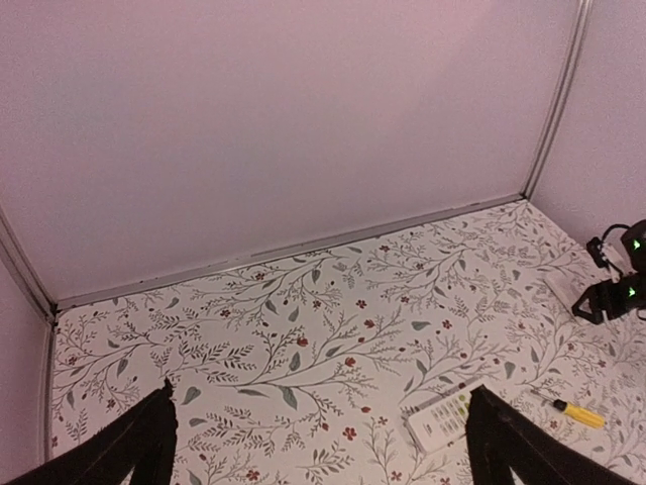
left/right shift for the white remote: Right: 143 mm
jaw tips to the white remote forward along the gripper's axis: 172 mm
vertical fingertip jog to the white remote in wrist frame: Down: 280 mm
